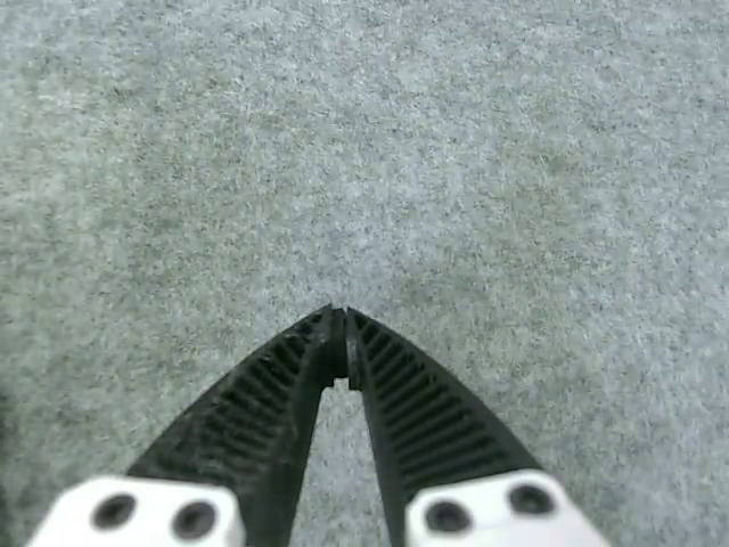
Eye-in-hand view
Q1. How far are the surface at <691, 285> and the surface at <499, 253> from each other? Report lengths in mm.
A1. 82 mm

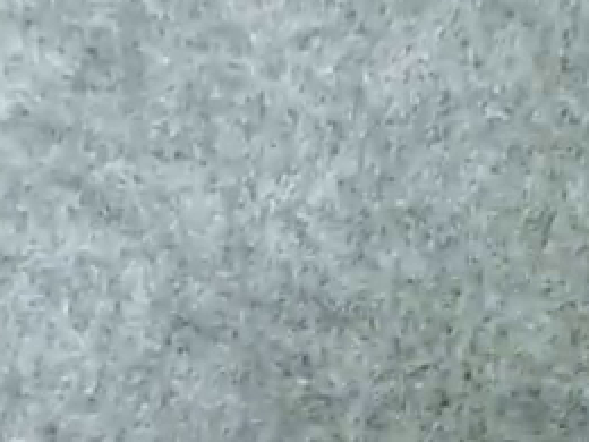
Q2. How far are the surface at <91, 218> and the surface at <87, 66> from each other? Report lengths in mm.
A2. 23 mm

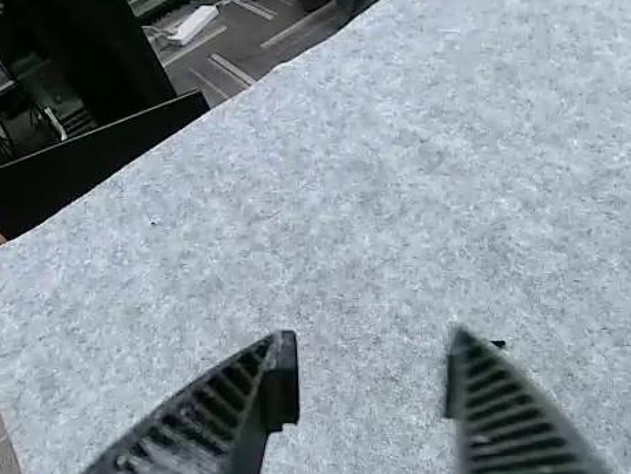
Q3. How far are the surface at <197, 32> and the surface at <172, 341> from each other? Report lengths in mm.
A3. 2069 mm

